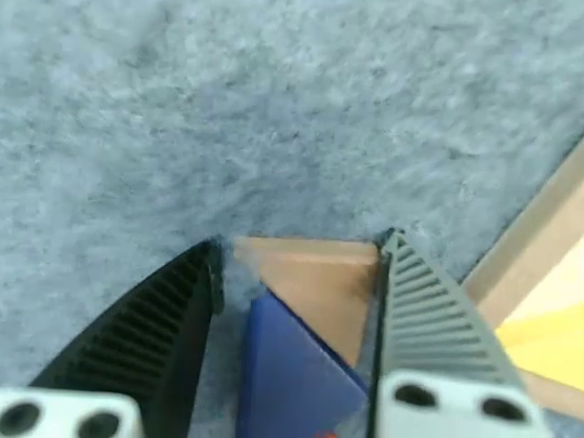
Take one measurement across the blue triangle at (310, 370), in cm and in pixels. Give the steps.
True size ≈ 2.9 cm
Edges: (243, 364), (355, 374)
Size in pixels = √((355 − 243)² + (374 − 364)²) = 112 px
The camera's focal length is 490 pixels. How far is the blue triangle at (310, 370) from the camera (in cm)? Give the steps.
Depth = focal length × true size / size in pixels = 490 × 2.9 / 112 = 12.7 cm
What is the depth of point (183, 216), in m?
0.112
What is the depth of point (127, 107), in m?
0.102
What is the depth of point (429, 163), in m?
0.107
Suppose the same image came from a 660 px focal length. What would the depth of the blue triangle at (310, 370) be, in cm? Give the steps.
Depth = focal length × true size / size in pixels = 660 × 2.9 / 112 = 17.1 cm
